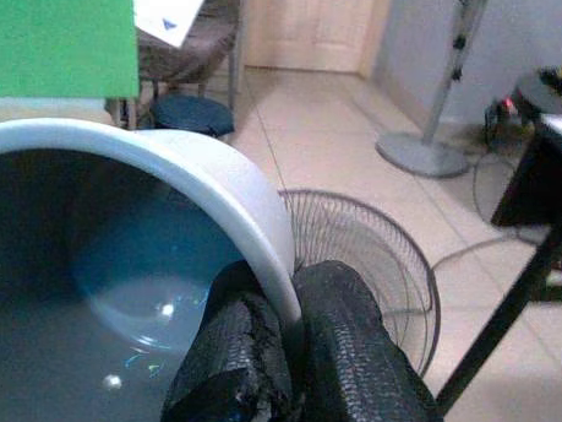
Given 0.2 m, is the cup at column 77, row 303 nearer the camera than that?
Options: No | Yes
Yes

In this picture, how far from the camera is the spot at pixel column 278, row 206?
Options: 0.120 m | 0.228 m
0.120 m

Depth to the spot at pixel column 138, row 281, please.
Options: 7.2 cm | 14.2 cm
14.2 cm

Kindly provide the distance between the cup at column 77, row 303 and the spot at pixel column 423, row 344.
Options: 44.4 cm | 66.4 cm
66.4 cm

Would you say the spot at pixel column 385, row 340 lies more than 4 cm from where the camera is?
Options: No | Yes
Yes

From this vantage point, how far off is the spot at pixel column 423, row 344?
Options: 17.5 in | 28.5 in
28.5 in

